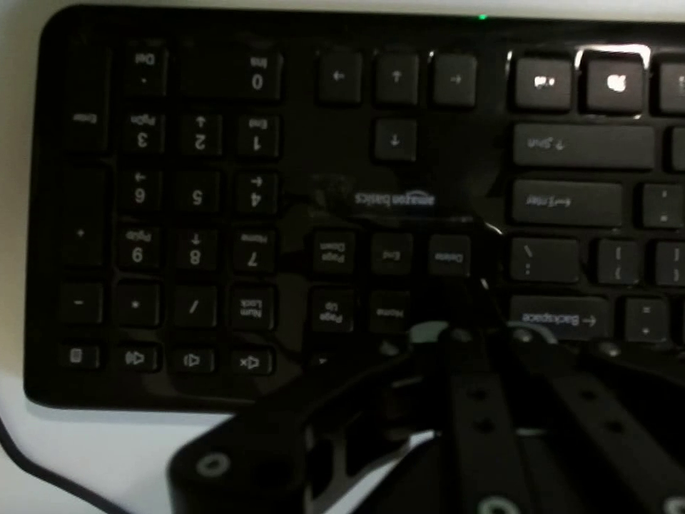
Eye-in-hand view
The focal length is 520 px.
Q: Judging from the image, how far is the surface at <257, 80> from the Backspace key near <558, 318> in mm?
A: 127 mm
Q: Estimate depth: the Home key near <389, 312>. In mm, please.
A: 173 mm
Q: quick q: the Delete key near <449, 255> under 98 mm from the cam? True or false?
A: False
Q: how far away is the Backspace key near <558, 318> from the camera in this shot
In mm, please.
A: 170 mm
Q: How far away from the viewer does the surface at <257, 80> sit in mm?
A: 174 mm
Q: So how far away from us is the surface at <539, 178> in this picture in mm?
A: 172 mm
